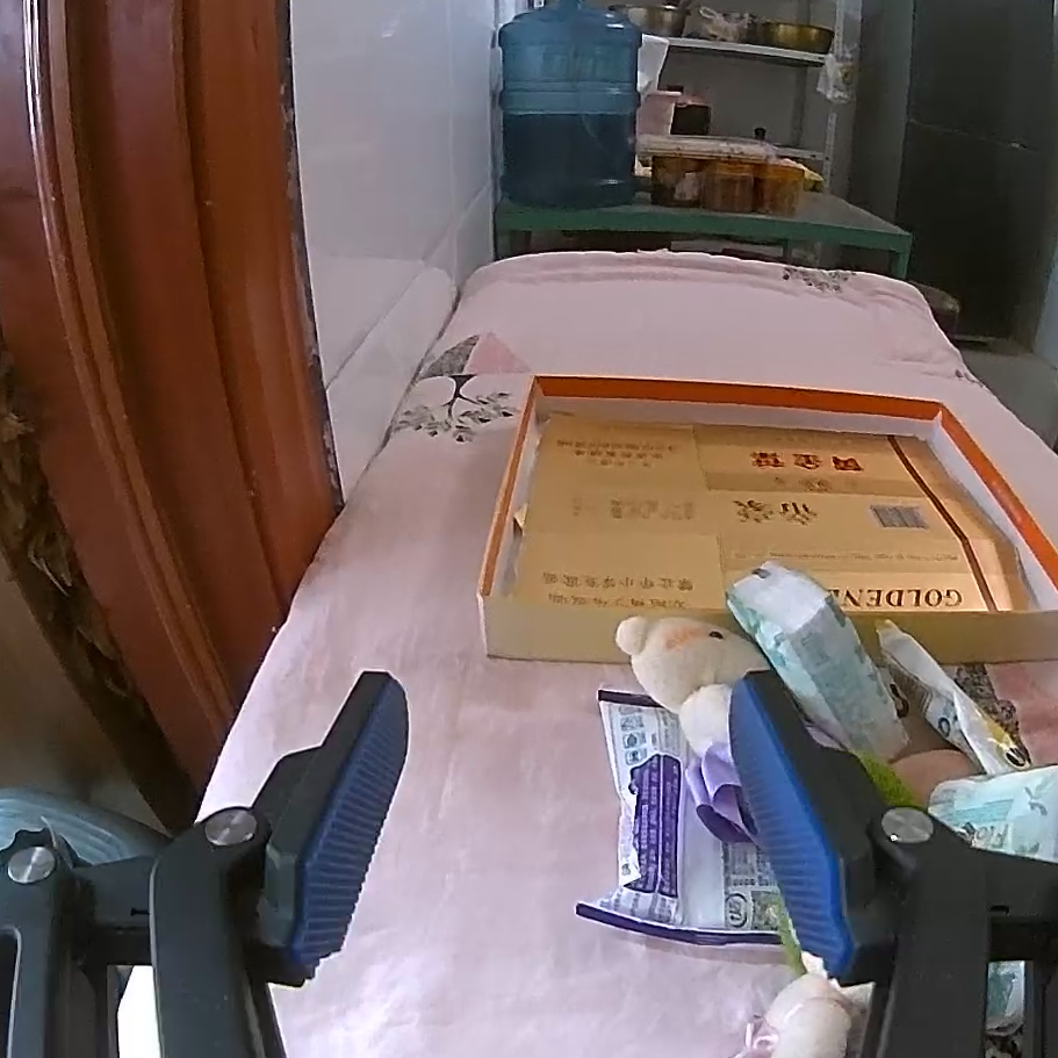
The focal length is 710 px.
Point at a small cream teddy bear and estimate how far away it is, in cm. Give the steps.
Position in the image: (685, 662)
Endpoints: (655, 698), (735, 633)
Apparent size = sqrt((735 - 655)^2 + (698 - 633)^2) = 103 px
Physical size: about 3.7 cm
Distance = focal length * physical size / apparent size = 710 * 3.7 / 103 = 25.5 cm
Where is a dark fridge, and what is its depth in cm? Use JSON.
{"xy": [950, 127], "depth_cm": 184.4}
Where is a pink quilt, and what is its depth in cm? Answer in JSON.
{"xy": [486, 1044], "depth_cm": 16.5}
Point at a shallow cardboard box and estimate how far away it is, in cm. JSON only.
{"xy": [518, 631], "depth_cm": 29.7}
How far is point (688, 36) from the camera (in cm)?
197.6
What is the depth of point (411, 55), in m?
0.523
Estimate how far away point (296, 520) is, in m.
0.354
